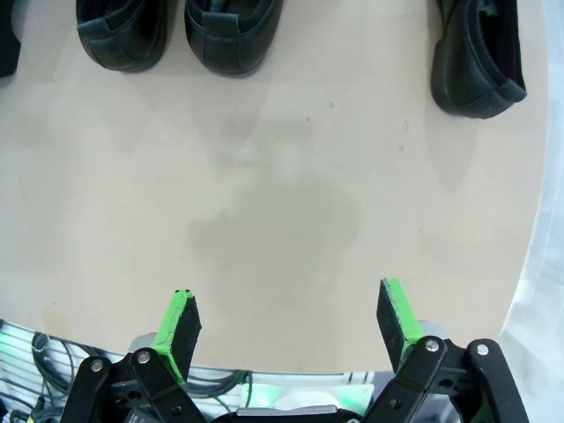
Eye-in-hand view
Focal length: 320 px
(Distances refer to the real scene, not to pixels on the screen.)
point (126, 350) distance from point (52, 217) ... 17.4 cm
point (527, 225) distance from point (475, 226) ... 9.6 cm
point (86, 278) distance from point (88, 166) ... 12.3 cm
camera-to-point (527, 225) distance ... 32.5 cm
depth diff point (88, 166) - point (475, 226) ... -4.4 cm
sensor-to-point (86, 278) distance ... 30.1 cm
